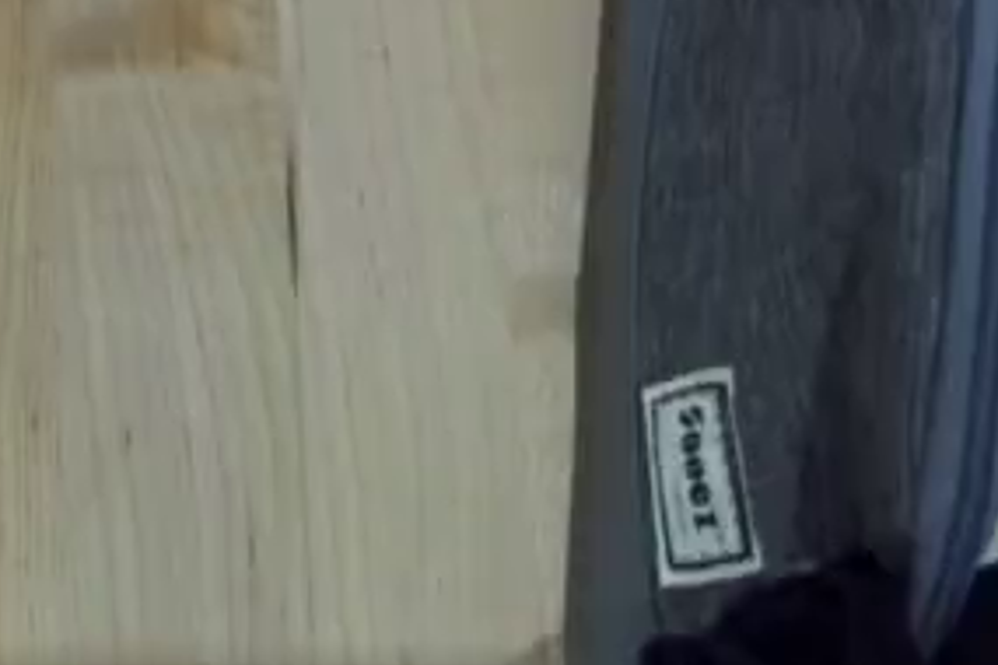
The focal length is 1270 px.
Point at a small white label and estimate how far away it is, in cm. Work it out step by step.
Pixel: (705, 533)
Opposite edges: (681, 381), (712, 581)
Span in pixels = √((712 - 681)² + (581 - 381)²) = 202 px
Real span ≈ 3.7 cm
Depth = focal length × real span / span in pixels = 1270 × 3.7 / 202 = 23.3 cm
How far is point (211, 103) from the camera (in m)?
0.27
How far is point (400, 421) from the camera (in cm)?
26.1
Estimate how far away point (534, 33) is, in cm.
29.0
